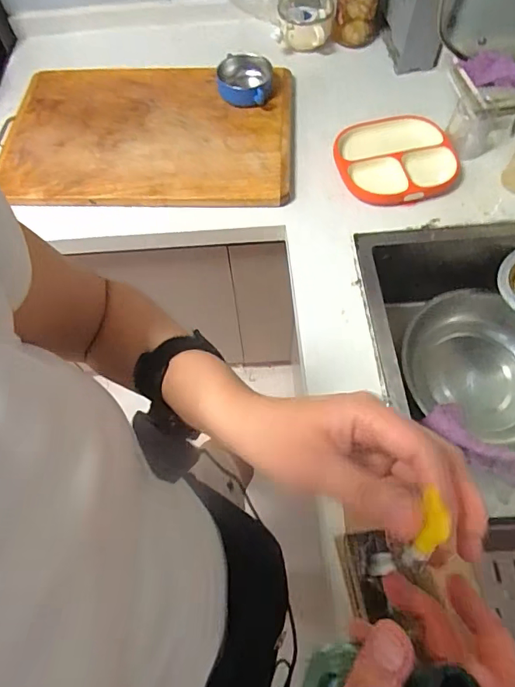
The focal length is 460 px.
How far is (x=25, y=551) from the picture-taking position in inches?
8.52

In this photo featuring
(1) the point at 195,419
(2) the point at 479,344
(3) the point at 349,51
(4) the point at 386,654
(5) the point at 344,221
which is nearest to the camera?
(4) the point at 386,654

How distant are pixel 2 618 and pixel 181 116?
2.867 feet

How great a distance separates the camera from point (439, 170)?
800 mm

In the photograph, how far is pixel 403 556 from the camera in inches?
8.33

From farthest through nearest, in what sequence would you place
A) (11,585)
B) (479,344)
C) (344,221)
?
(479,344)
(344,221)
(11,585)

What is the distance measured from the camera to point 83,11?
1.023 m

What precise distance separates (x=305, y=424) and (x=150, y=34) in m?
1.194

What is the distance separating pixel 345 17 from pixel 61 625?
1165 millimetres

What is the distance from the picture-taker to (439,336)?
874 millimetres

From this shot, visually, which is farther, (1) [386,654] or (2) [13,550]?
(2) [13,550]

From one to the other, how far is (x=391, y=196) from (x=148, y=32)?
778mm

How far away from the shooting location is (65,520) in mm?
236

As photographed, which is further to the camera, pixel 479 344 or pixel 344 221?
pixel 479 344

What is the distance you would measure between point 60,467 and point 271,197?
628 mm

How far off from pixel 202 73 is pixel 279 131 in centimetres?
25.8

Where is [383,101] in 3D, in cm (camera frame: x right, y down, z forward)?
(27.5, -53.0, 95.9)

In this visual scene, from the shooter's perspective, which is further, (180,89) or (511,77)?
(180,89)

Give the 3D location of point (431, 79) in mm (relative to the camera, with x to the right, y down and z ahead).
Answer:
(368, -561, 928)

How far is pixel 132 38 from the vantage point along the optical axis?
107.4cm

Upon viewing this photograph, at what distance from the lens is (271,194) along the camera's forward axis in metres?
0.768

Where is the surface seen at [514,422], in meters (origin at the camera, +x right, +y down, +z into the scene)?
(0.437, 0.129, 0.808)

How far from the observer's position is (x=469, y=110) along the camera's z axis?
802 millimetres
